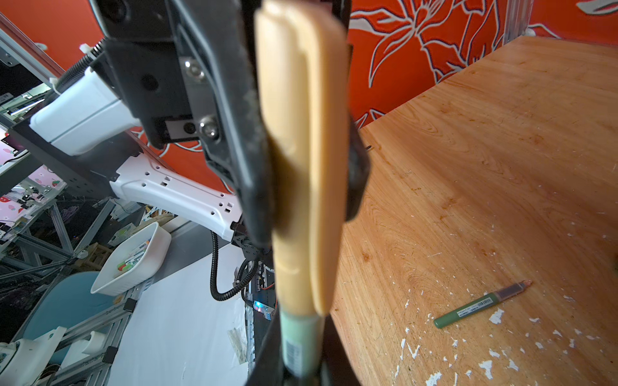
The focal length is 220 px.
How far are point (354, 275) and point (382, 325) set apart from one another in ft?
0.268

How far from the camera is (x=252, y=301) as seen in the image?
432 mm

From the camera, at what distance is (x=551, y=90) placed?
0.424 m

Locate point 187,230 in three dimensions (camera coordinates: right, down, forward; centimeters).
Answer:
(-38.7, 13.2, 72.8)

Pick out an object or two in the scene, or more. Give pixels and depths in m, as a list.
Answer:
- pale green pen (299,337): 0.057 m
- uncapped dark green pen (481,304): 0.271 m

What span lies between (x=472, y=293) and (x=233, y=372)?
15.32 inches

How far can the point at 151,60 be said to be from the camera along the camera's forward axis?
10.0 centimetres

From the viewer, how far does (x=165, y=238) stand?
0.693m

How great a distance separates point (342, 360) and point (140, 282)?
2.605 ft

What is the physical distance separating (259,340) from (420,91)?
0.734 m

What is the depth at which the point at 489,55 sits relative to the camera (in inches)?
22.68

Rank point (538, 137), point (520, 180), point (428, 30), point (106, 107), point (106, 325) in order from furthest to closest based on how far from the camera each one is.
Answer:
point (106, 325) → point (428, 30) → point (538, 137) → point (520, 180) → point (106, 107)

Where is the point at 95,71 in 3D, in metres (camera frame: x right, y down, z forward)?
(-0.223, -0.117, 0.232)

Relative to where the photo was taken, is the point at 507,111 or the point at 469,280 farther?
the point at 507,111

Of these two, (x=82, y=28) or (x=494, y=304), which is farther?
(x=82, y=28)

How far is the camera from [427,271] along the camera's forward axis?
0.329m

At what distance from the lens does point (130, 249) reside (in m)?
0.740

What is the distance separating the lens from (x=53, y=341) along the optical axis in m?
0.616
